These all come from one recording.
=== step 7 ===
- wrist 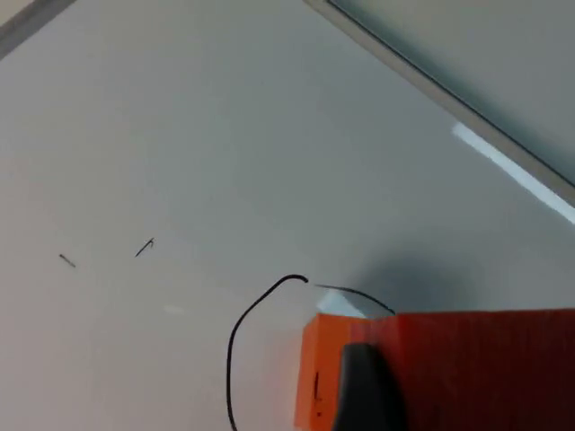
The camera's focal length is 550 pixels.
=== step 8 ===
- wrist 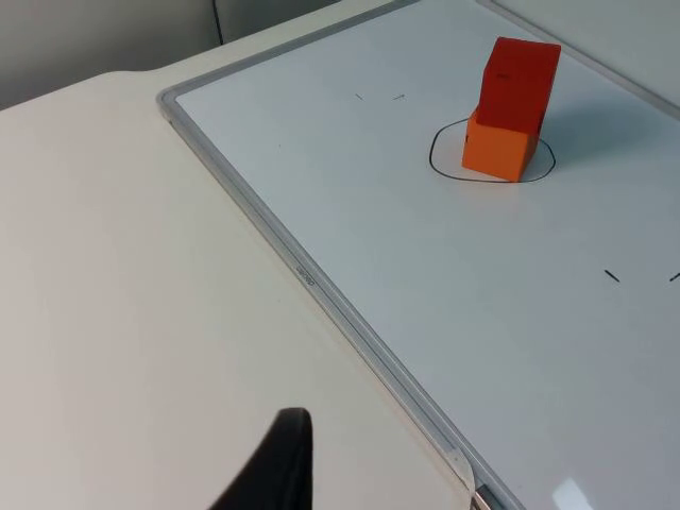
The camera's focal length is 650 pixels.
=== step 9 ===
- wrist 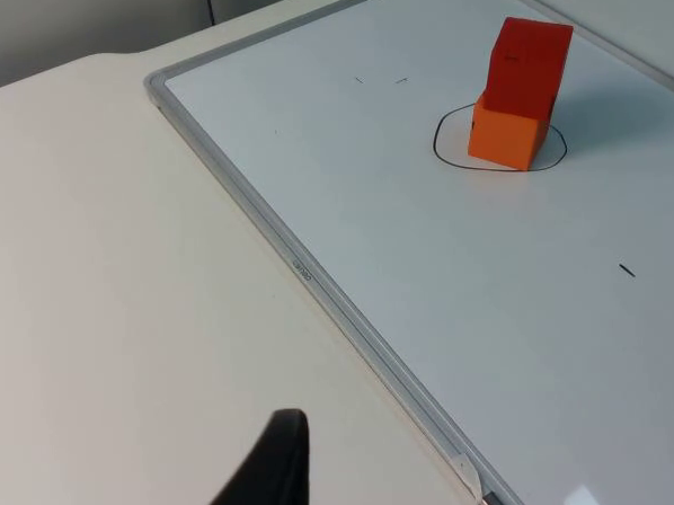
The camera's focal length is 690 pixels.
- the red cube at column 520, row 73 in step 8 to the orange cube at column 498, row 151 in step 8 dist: 0.07 metres
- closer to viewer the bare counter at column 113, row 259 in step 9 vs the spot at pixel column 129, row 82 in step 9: The bare counter at column 113, row 259 in step 9
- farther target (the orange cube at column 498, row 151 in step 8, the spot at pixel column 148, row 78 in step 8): The spot at pixel column 148, row 78 in step 8
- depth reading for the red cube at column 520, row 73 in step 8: 0.48 metres
